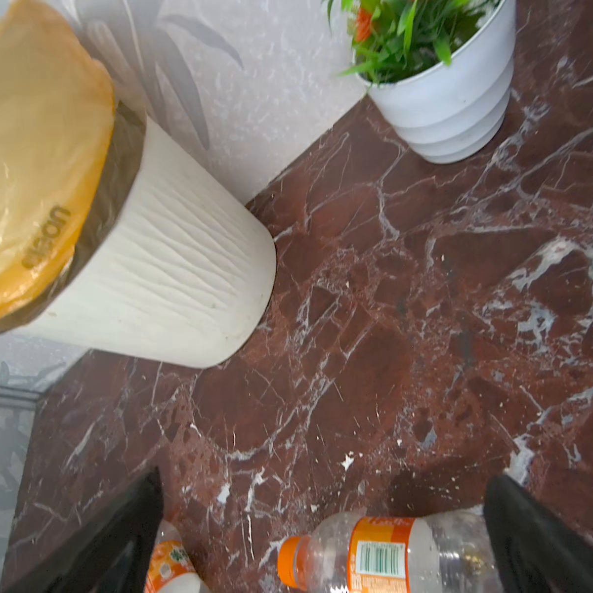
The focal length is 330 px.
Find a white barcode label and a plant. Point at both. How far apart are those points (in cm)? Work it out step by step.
White barcode label: pixel (381, 559), depth: about 20.6 cm
Plant: pixel (407, 35), depth: about 22.5 cm
Gap across the image: about 31.7 cm
Depth gap = 22.5 - 20.6 = 1.9 cm
Distance = sqrt(gap across the image^2 + depth gap^2) = sqrt(31.7^2 + 1.9^2) = 31.8 cm
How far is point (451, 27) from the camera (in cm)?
26.7
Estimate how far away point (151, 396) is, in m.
0.502
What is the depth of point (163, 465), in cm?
43.4
